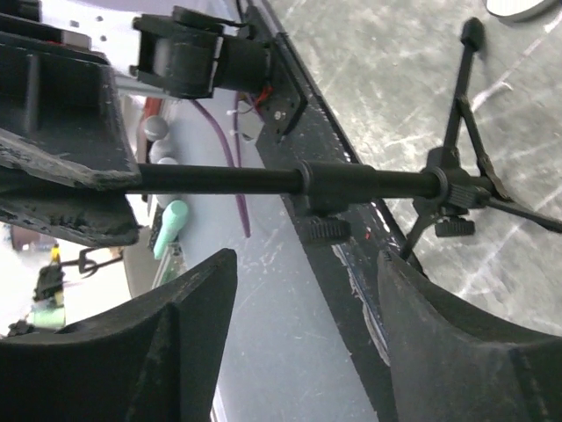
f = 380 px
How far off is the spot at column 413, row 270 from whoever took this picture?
4.5 inches.
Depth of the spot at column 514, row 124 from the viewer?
Its depth is about 9.0 inches.
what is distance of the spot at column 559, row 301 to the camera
Somewhere near 8.2 inches.
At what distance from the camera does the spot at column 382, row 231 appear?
The camera is 12.9 inches from the spot at column 382, row 231.
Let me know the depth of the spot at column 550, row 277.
The spot at column 550, row 277 sits about 8.4 inches away.
